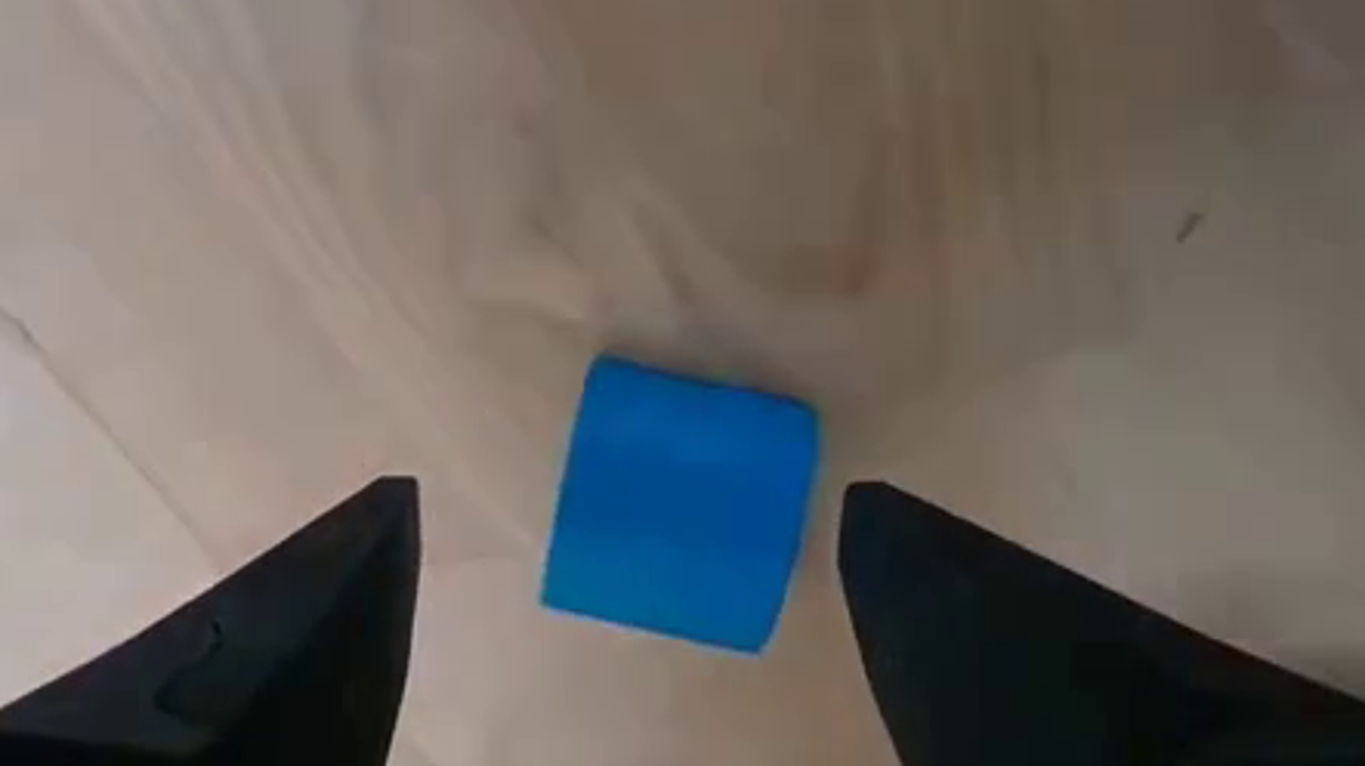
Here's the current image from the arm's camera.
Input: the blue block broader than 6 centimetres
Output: no
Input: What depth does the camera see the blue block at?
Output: 11.6 centimetres
